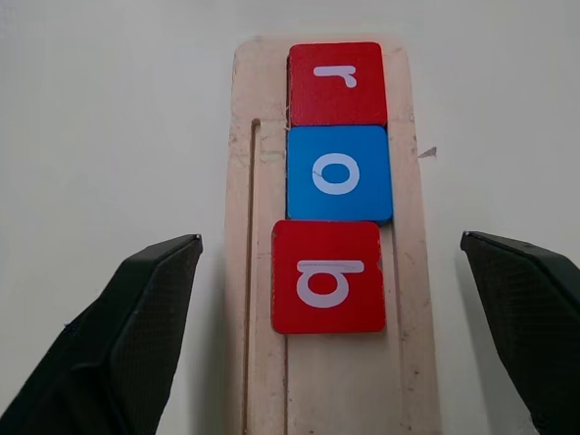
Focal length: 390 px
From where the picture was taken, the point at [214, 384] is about 4.2 inches away.
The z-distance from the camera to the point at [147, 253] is 3.2 inches.
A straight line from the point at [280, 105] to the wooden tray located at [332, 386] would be 3.3 inches long.
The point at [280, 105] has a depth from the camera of 4.9 inches.
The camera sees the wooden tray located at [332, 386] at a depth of 3.8 inches.
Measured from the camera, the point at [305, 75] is 4.8 inches away.
